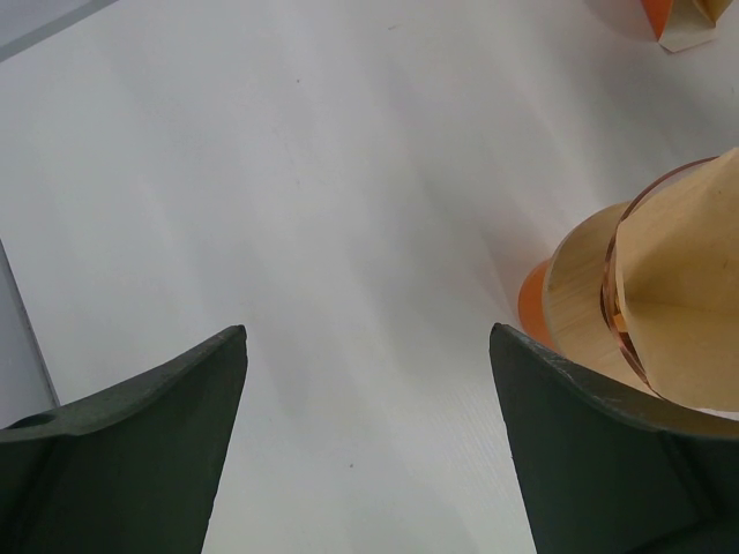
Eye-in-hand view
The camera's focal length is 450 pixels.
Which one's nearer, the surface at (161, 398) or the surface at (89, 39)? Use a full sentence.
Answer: Of the surface at (161, 398) and the surface at (89, 39), nearest the camera position is the surface at (161, 398).
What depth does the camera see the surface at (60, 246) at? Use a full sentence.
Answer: The estimated depth of the surface at (60, 246) from the camera is 44.1 cm.
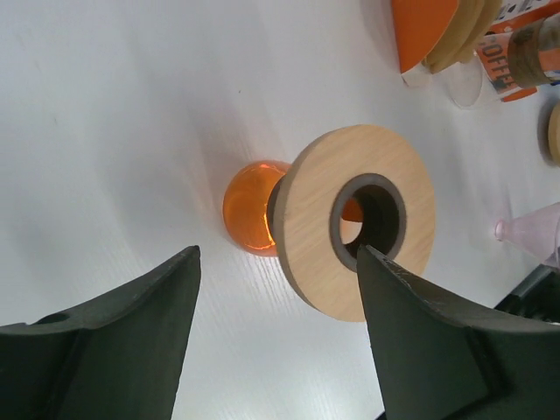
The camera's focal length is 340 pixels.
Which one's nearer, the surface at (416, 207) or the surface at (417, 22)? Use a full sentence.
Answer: Of the surface at (416, 207) and the surface at (417, 22), nearest the camera position is the surface at (416, 207).
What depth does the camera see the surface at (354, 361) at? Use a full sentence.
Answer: The estimated depth of the surface at (354, 361) from the camera is 39.3 cm.
